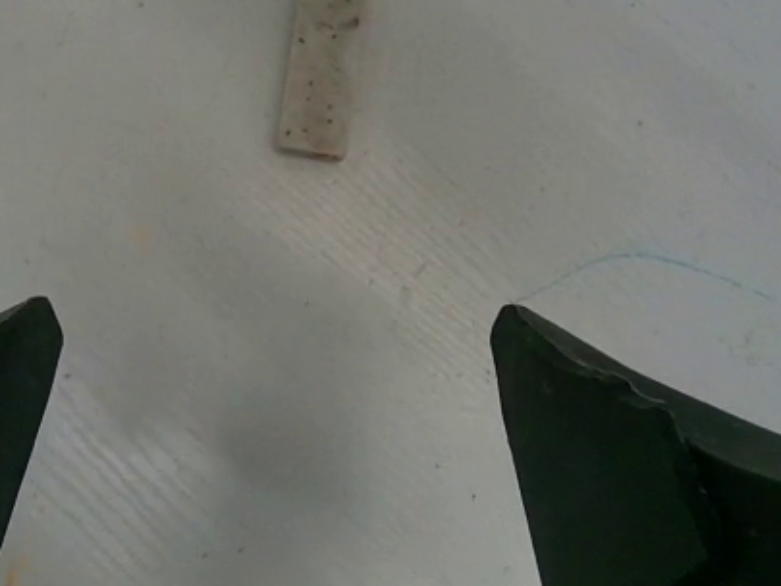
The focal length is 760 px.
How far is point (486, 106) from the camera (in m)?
0.228
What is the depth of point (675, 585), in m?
0.078
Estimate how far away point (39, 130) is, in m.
0.220
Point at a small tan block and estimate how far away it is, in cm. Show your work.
Location: (332, 4)
Edges: (291, 56), (350, 66)
Apparent size = √((350 − 291)² + (66 − 56)²) = 60 px
Physical size ≈ 1.7 cm
Distance from the camera = focal length × physical size ÷ apparent size = 760 × 1.7 ÷ 60 = 21.5 cm
